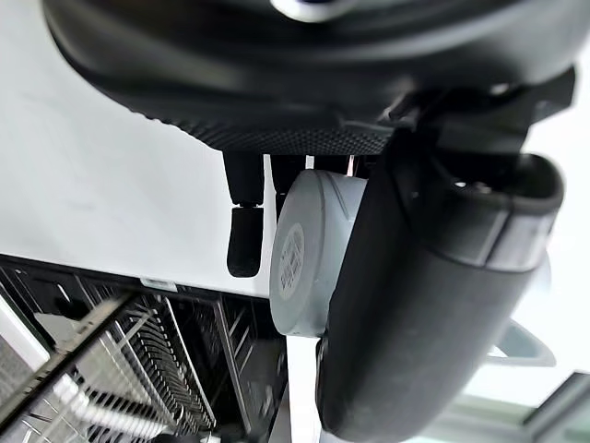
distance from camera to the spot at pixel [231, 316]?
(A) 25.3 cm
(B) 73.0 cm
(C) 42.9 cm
C
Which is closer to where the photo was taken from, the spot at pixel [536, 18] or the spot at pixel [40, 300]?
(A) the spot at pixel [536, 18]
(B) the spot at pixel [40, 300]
A
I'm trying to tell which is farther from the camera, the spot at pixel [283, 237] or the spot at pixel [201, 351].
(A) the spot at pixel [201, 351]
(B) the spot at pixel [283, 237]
A
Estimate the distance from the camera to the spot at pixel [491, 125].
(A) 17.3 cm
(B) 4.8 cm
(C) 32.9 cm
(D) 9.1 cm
B
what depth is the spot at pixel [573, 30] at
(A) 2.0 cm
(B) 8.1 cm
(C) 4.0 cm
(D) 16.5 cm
C
